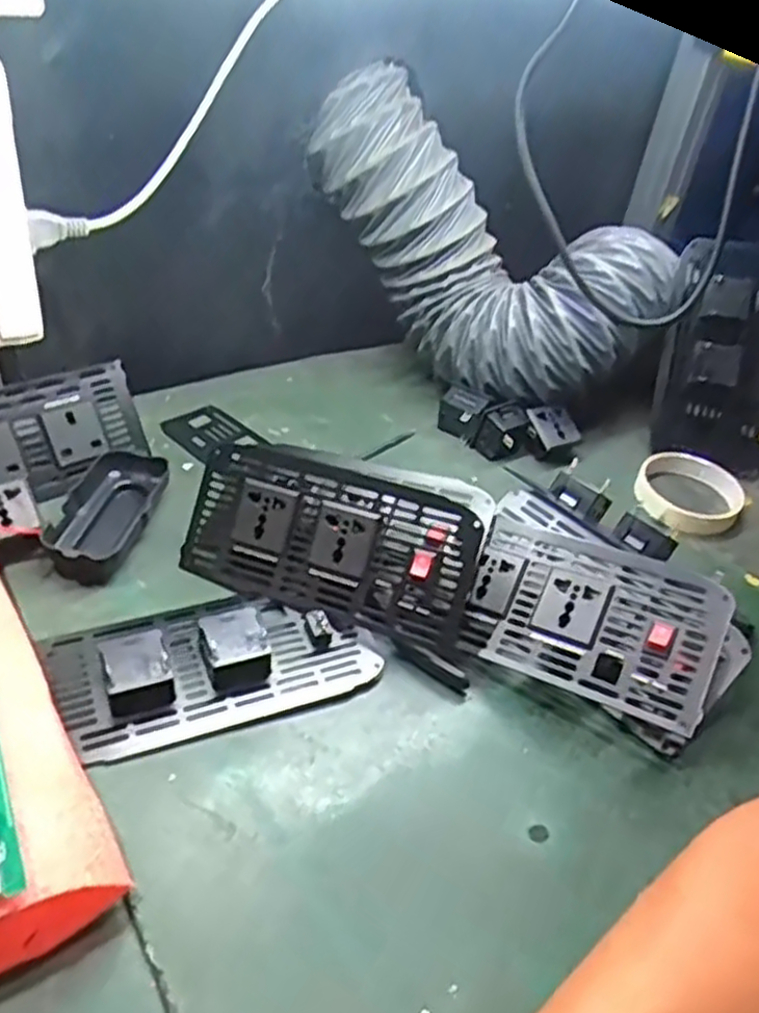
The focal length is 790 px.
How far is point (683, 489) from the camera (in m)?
0.643
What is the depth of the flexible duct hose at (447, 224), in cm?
69.0
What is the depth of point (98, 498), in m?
0.529
